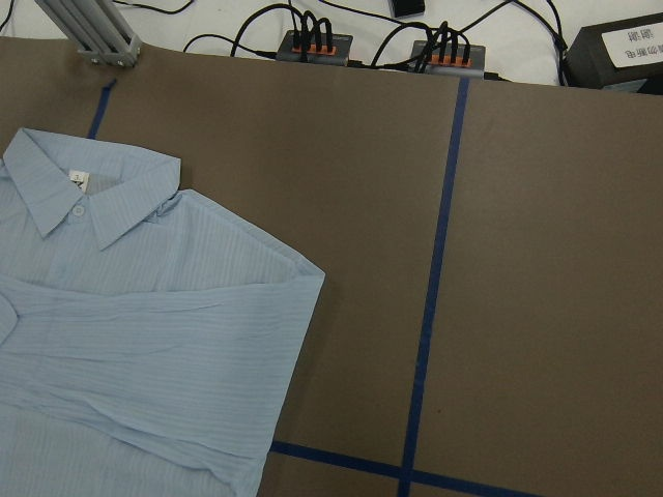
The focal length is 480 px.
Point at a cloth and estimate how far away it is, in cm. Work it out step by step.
Position in the image: (155, 313)
Edge pixels: (160, 456), (161, 154)
Size in the image = sqrt((161 - 160)^2 + (456 - 154)^2) = 302 px
Real size ≈ 30.6 cm
Depth = focal length * real size / size in the image = 480 * 30.6 / 302 = 48.6 cm
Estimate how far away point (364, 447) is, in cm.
42.4
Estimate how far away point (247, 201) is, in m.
0.502
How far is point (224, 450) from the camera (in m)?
0.423
